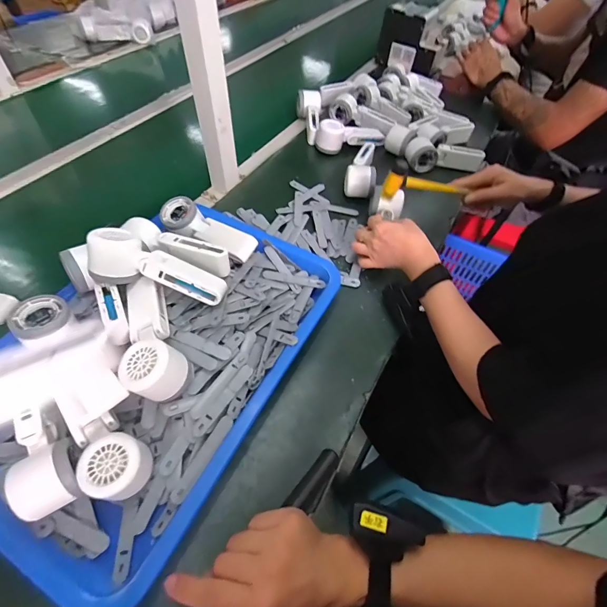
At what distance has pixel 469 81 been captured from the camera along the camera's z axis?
3.350 feet

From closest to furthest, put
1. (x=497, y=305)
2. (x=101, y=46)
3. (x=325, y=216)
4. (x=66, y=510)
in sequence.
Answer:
(x=66, y=510) < (x=497, y=305) < (x=325, y=216) < (x=101, y=46)

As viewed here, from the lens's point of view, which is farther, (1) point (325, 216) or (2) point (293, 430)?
(1) point (325, 216)

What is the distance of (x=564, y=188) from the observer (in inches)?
23.05

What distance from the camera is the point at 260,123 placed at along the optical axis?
1976 millimetres

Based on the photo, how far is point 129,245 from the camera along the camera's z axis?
0.409m

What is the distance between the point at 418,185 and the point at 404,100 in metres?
0.475

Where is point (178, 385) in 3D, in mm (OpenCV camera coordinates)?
(-137, 91, 381)

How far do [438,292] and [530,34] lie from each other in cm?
106.4

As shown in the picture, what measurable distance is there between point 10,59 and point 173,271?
1.512m

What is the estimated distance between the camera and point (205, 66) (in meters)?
0.509

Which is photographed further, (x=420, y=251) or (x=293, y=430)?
(x=420, y=251)

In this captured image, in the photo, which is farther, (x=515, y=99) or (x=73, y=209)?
(x=73, y=209)

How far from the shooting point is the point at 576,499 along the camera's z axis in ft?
1.714

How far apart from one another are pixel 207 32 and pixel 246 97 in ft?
5.129

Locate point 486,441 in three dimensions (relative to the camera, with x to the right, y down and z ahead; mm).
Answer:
(274, 207, 519)

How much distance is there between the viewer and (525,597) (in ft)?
1.041

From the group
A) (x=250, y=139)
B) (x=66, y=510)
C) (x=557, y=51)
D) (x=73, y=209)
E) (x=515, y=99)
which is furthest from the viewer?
(x=250, y=139)

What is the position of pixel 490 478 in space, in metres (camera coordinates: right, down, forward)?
(0.286, 0.268, 0.530)

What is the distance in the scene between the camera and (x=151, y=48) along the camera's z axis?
120.2 cm

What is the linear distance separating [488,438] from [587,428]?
0.413ft

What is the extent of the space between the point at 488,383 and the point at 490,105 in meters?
0.906

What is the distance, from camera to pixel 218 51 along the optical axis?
0.511 m
